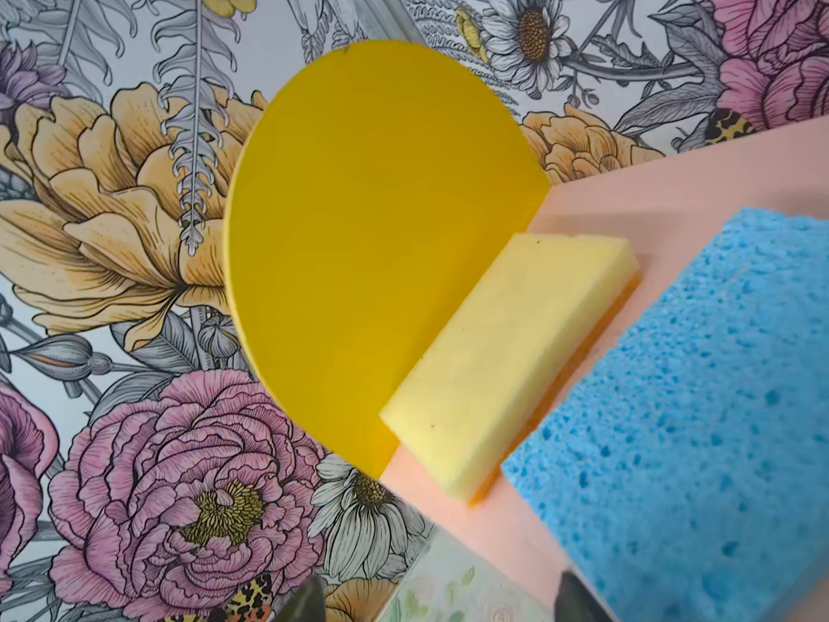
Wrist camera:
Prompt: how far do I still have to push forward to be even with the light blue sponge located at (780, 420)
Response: 1.8 centimeters

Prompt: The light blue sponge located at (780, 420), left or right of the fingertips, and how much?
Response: 8.2 centimeters to the right

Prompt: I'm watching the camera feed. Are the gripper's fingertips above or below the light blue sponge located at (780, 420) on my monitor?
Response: below

